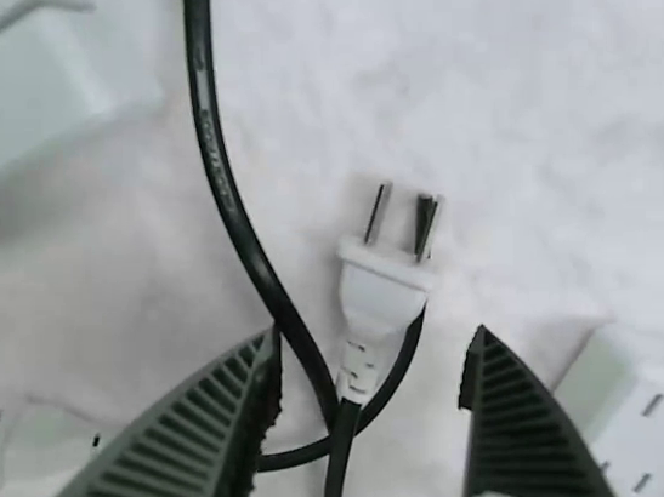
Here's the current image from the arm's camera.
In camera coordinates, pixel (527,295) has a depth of 14.1cm.
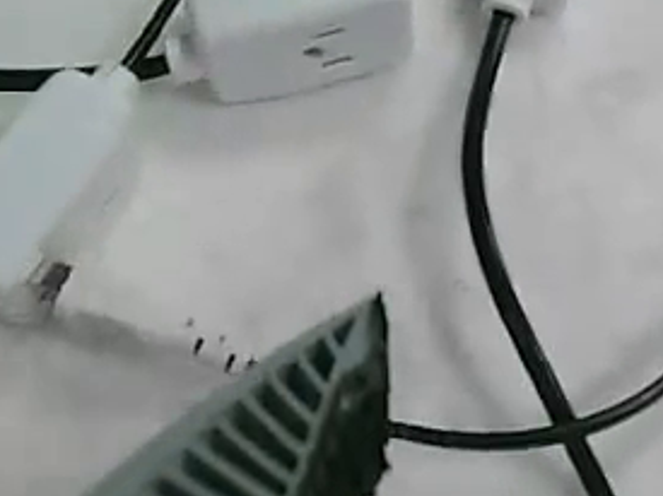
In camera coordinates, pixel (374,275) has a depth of 24.8cm.
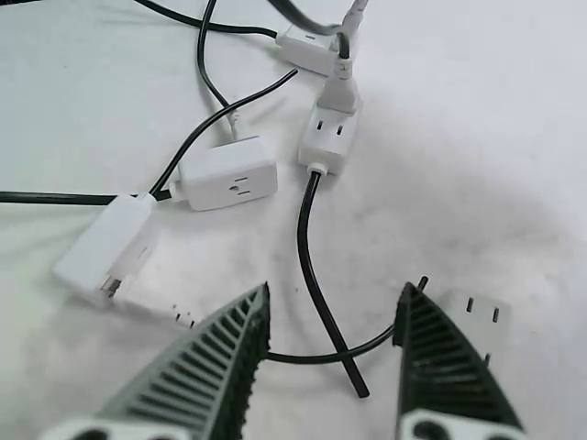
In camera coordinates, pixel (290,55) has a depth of 29.3cm.
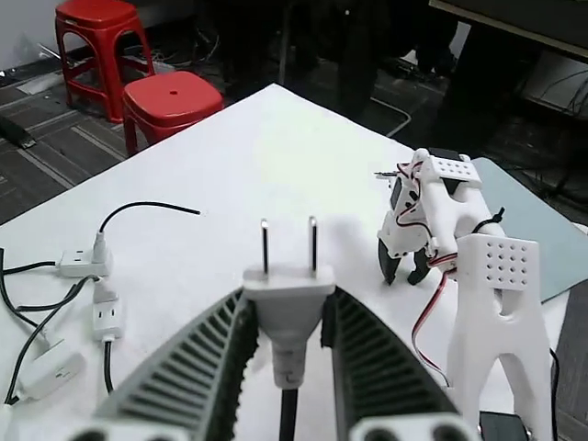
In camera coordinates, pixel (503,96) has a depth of 176.8cm.
